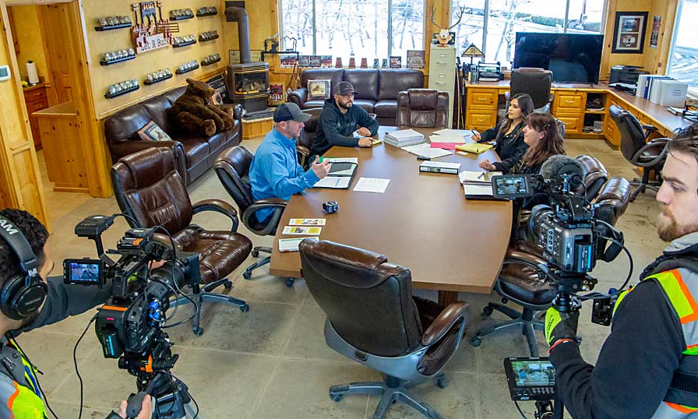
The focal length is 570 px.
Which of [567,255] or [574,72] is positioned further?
[574,72]

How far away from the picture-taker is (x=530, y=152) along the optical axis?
12.8ft

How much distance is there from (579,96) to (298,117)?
526 centimetres

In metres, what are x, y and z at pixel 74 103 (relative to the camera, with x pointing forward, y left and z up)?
(5.60, 2.67, 1.03)

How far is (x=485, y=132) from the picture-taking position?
492cm

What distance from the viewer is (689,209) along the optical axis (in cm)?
129

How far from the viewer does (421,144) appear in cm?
489

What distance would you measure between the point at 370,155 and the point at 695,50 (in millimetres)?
4520

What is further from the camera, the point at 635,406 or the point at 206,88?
the point at 206,88

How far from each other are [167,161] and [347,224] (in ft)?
4.69

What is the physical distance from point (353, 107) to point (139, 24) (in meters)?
2.85

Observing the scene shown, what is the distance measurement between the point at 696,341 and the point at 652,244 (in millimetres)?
3895

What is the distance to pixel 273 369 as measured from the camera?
3.14m

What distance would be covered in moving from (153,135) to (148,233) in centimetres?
425

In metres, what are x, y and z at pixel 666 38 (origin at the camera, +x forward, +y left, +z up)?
(7.18, -4.05, 2.18)

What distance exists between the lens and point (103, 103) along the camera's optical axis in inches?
225

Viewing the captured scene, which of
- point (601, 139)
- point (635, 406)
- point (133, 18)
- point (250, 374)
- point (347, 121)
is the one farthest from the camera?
point (601, 139)

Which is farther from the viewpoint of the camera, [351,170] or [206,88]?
[206,88]

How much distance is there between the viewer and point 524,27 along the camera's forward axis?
8.18 metres

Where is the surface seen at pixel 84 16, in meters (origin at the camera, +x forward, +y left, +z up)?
(5.39, 2.48, 1.81)

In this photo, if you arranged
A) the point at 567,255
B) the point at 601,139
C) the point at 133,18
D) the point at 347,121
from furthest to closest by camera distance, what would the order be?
the point at 601,139 → the point at 133,18 → the point at 347,121 → the point at 567,255

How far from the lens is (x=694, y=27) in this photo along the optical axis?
21.3 feet

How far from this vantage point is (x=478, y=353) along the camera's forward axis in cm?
325
